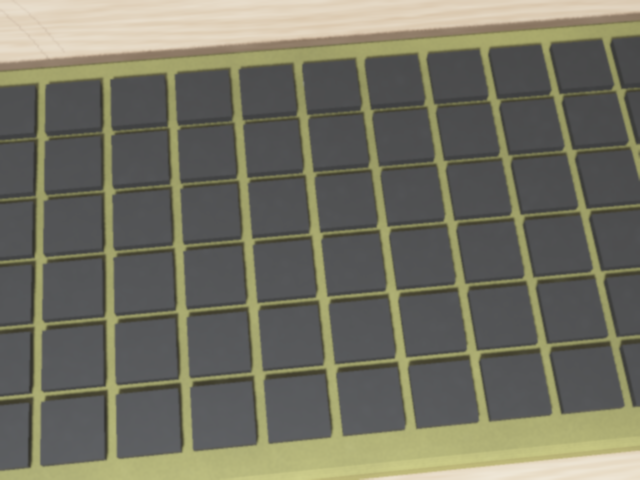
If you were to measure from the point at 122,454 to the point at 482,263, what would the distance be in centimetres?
10.7

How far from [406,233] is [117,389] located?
88 mm

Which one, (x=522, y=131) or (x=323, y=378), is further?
(x=522, y=131)

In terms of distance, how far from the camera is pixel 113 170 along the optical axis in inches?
10.28

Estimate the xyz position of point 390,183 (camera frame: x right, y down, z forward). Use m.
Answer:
(0.020, -0.016, 0.261)

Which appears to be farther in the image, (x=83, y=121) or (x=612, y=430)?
(x=83, y=121)

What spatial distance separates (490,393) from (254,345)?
0.06 m

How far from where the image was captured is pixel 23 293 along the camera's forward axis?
0.25 meters

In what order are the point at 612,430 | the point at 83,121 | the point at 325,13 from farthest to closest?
the point at 325,13 → the point at 83,121 → the point at 612,430

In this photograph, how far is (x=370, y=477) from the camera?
0.793 feet

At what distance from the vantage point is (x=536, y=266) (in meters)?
0.25

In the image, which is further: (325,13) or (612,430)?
(325,13)

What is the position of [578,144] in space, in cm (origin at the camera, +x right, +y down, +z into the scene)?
(7.5, -2.8, 26.6)

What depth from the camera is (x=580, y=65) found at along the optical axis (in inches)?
10.89

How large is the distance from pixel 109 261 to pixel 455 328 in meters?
0.10

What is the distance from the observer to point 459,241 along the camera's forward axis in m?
0.26

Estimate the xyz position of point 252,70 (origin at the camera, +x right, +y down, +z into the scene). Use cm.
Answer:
(-2.0, -5.1, 27.4)

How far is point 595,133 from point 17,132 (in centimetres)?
16.7

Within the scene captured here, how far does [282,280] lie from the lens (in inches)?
9.80

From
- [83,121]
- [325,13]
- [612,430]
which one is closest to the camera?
[612,430]

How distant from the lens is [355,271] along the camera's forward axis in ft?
0.82

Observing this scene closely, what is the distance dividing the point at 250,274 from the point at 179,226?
25 mm

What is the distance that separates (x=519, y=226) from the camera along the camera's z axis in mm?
259
